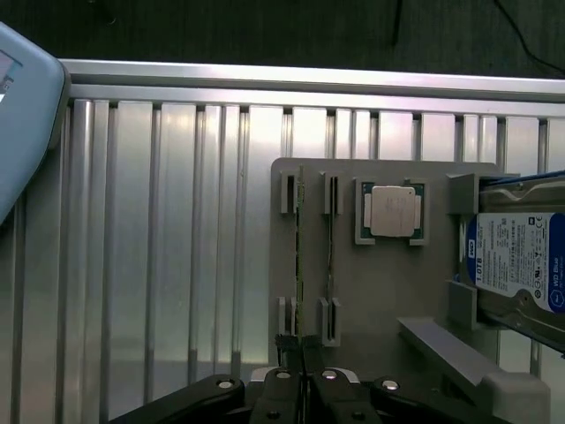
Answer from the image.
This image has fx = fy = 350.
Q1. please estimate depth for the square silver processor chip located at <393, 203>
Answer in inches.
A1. It's 11.7 inches away.

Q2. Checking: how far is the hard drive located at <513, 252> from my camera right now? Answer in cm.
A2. 23.7 centimeters.

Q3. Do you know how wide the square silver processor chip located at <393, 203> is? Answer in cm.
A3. My estimate is 3.9 centimeters.

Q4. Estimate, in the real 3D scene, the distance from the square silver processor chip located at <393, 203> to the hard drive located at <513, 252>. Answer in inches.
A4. Best guess: 3.7 inches.

